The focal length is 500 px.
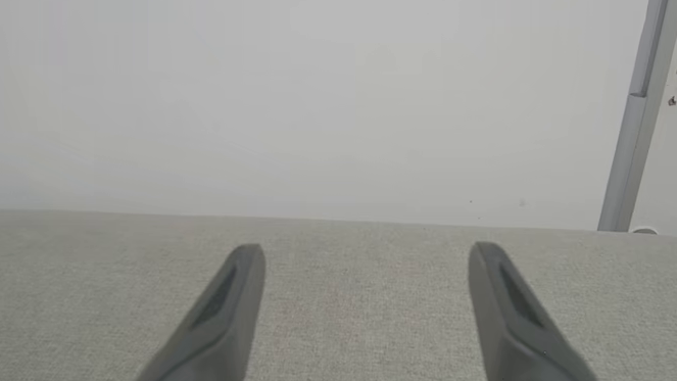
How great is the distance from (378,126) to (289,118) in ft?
0.370

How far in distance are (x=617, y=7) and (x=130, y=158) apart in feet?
2.045

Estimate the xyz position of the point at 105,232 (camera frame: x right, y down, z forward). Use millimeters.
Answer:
(-211, 38, 468)

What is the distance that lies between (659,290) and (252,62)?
0.479 metres

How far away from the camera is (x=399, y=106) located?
62.0cm

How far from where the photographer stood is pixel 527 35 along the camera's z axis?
22.36 inches

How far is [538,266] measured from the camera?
403 millimetres

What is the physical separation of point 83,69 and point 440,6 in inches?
17.44

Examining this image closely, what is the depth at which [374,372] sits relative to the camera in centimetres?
29.6

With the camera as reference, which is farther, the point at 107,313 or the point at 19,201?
the point at 19,201

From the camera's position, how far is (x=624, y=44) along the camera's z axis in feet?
1.841

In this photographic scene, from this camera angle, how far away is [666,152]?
2.214ft

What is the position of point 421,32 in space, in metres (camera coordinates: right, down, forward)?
(0.097, -0.184, 0.579)

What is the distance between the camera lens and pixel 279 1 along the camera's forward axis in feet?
1.891

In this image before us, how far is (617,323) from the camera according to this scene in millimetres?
335

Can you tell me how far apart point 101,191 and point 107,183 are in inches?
0.63

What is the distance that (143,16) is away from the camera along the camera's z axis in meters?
0.596

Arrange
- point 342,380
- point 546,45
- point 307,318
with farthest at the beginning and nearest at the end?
point 546,45 > point 307,318 > point 342,380

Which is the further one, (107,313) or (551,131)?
(551,131)

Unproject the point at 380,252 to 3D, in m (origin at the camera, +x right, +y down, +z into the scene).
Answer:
(0.035, 0.051, 0.421)

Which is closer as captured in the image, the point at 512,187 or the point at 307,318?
the point at 307,318

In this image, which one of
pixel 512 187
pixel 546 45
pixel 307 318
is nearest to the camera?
pixel 307 318

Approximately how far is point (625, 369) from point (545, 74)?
38.6cm
